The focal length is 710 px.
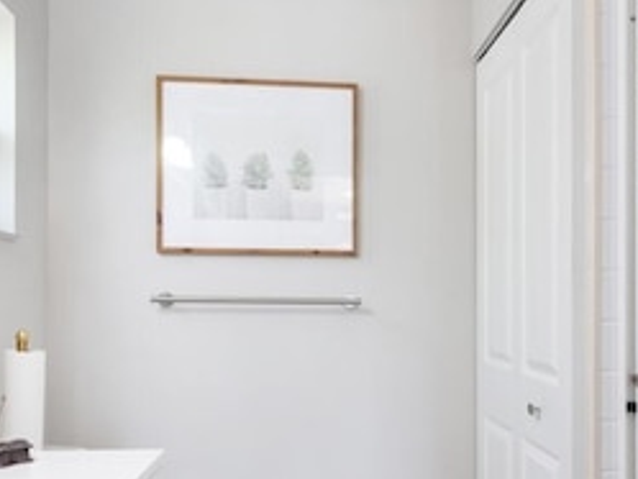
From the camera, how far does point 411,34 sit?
2.57 m

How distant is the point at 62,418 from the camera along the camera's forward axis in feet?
7.75

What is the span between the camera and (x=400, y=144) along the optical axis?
8.28 feet

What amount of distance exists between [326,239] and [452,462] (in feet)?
2.94

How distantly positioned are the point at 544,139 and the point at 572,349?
0.56 m

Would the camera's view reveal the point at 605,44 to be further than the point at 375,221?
No

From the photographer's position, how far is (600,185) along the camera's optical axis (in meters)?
1.44

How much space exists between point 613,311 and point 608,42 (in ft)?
1.82

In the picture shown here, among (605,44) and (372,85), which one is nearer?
(605,44)

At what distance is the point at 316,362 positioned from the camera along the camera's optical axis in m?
2.42

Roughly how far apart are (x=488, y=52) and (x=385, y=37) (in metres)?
0.38

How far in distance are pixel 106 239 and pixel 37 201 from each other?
0.23 metres

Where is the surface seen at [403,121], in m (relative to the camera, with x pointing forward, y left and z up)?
(2.53, -0.31, 0.40)

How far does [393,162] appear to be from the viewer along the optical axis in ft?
8.25

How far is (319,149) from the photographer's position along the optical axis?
249 cm

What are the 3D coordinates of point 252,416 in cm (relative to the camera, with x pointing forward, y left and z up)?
(240, 22, -61)

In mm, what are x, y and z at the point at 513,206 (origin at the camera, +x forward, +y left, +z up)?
(2039, -569, 89)

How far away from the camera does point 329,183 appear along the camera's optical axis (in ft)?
8.14

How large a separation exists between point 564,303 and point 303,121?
123 cm

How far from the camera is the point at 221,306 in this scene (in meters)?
2.43
